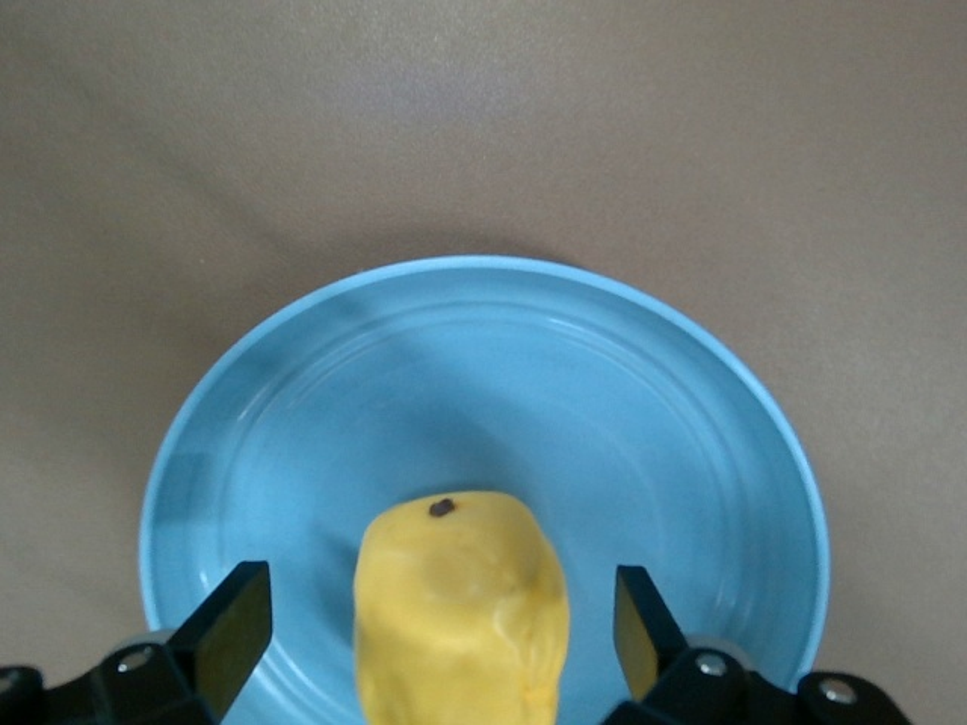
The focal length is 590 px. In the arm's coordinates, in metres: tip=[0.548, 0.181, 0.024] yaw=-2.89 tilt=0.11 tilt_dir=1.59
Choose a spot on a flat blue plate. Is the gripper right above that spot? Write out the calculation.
Flat blue plate: pixel (484, 364)
Going straight down, the gripper lands at: (448, 577)
Offset right in the picture ≈ 0.011 m
Offset up in the picture ≈ 0.057 m
Picture right, in the arm's axes = (cos(yaw), sin(yaw)) = (cos(-2.89), sin(-2.89)) = (-0.969, -0.249)
Picture up, in the arm's axes = (-sin(yaw), cos(yaw)) = (0.249, -0.969)
Move = offset right × picture right + offset up × picture up = 0.011 × (-0.969, -0.249) + 0.057 × (0.249, -0.969) = (0.004, -0.058) m
Target = tip + move = (0.548, 0.181) + (0.004, -0.058) = (0.552, 0.123) m
Length of the move = √(0.004² + (-0.058)²) = 0.058 m
Lined up (within 0.02 m)? 0.058 ≥ 0.02, so no
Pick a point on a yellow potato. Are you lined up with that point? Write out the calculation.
Yellow potato: pixel (461, 603)
Going straight down, the gripper lands at: (448, 577)
Offset right in the picture ≈ 0.005 m
Offset up in the picture ≈ 0.009 m, ignoring height (the point only appears below the landing spot because of the viewpoint)
Picture right, in the arm's axes = (cos(yaw), sin(yaw)) = (cos(-2.89), sin(-2.89)) = (-0.969, -0.249)
Picture up, in the arm's axes = (-sin(yaw), cos(yaw)) = (0.249, -0.969)
Move = offset right × picture right + offset up × picture up = 0.005 × (-0.969, -0.249) + 0.009 × (0.249, -0.969) = (-0.003, -0.010) m
Target = tip + move = (0.548, 0.181) + (-0.003, -0.010) = (0.545, 0.171) m
Length of the move = √((-0.003)² + (-0.010)²) = 0.010 m
Lined up (within 0.02 m)? 0.010 < 0.02, so yes
